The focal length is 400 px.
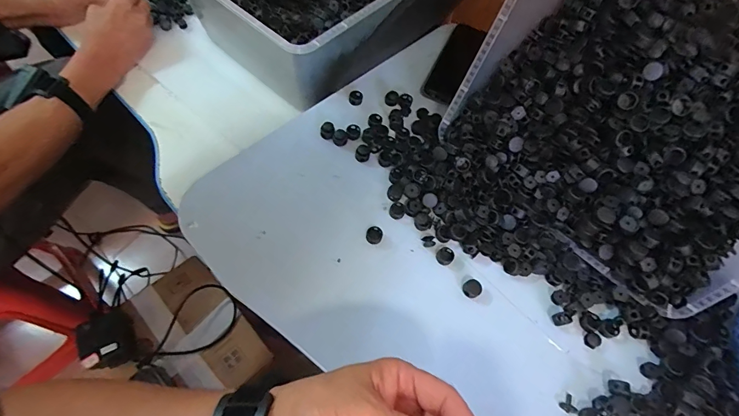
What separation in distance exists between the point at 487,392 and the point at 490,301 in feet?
0.273

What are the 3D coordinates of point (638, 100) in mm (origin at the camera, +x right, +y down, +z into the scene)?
(246, -98, 364)

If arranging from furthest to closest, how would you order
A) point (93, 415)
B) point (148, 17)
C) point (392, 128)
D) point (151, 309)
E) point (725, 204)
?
point (151, 309), point (148, 17), point (392, 128), point (725, 204), point (93, 415)

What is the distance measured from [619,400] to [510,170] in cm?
23.1

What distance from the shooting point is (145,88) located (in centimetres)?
58.7

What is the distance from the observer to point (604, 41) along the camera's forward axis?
382 millimetres

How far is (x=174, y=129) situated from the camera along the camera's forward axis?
553mm

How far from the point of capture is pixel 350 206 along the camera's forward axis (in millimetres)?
438

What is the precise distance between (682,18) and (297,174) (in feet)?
1.331

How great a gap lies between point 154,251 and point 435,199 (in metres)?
0.992

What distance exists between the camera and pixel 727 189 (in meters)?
0.357

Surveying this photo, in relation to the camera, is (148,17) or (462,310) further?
(148,17)

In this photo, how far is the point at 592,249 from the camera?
399 mm

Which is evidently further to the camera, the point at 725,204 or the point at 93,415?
the point at 725,204

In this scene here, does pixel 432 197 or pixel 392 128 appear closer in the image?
pixel 432 197

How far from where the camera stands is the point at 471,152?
1.420 feet

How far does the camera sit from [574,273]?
1.330 feet

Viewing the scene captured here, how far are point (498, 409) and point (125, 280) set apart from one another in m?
0.800

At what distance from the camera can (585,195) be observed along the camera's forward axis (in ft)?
1.304

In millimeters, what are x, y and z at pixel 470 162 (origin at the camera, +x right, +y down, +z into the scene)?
(110, -50, 433)

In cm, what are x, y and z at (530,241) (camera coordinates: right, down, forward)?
(16.7, 3.4, 41.5)

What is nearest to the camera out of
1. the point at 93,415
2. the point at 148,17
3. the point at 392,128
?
the point at 93,415

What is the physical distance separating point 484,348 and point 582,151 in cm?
21.2
